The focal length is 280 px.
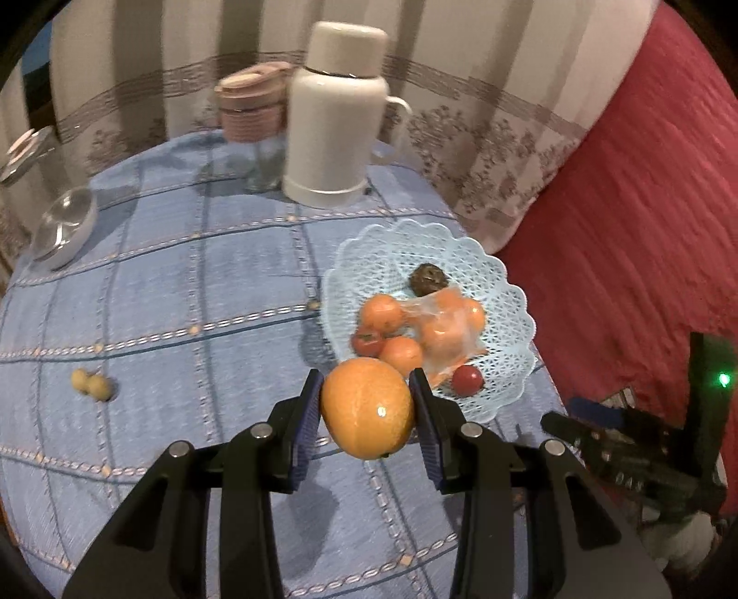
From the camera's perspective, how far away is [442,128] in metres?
0.479

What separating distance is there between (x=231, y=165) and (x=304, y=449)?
44.1 cm

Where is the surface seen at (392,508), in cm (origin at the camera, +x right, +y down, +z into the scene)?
(2.1, 17.1, 19.2)

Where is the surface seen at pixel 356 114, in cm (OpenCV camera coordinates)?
(-1.1, -20.9, 26.2)

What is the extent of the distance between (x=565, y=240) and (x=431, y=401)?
3.292 feet

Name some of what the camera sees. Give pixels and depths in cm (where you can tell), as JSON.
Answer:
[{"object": "pale lattice basket", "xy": [517, 341], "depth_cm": 26.4}, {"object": "pink-lidded jar", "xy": [252, 125], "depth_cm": 25.9}, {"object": "glass kettle", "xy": [60, 226]}, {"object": "blue checked table", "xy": [208, 286], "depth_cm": 26.6}, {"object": "white thermos", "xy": [339, 115], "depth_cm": 25.9}]

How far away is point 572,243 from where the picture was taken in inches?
30.40

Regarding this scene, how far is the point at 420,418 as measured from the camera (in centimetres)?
9.4

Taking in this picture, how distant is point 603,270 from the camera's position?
670mm

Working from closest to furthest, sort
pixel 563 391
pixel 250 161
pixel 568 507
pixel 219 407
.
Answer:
pixel 568 507
pixel 219 407
pixel 250 161
pixel 563 391

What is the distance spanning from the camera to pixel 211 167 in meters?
0.364

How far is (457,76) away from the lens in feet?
1.250

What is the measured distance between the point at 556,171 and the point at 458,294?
2.996 ft

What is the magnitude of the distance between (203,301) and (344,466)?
0.208 meters

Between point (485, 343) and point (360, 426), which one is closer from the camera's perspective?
point (360, 426)

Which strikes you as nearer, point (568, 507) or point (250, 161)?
point (568, 507)

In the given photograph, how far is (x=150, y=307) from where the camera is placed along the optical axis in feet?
0.779

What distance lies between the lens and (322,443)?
215mm
